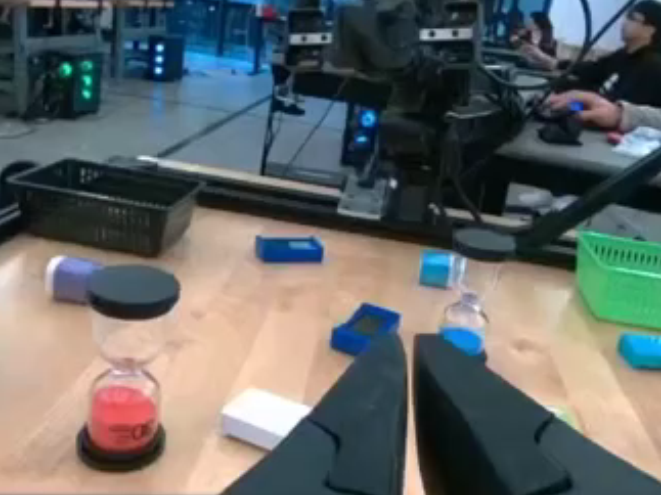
If a spotlight sweeping sideways lit the white block seen at (262, 416) first and then the red-sand hourglass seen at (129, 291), which way was it moving, left or right?
(A) left
(B) right
Answer: A
Judging by the camera image, is 'the gripper is not to the right of the white block seen at (262, 416)' false or true?
(A) true
(B) false
Answer: B
If something struck the red-sand hourglass on its right as seen in the photo, would the red-sand hourglass move toward the middle or the edge of the frame?
(A) the middle
(B) the edge
Answer: B
